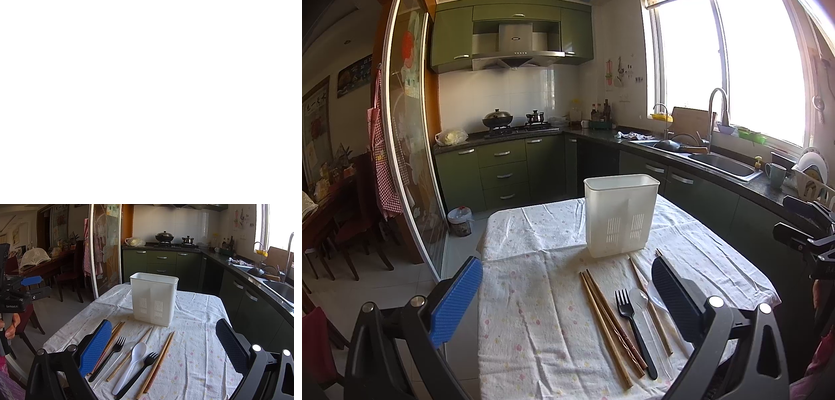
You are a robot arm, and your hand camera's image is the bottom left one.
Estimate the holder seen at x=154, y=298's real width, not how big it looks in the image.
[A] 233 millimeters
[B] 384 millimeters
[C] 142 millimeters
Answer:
C
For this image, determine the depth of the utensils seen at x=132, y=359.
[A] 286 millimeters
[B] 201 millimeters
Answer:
A
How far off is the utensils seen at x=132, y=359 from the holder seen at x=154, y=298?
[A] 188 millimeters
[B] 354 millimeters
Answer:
A
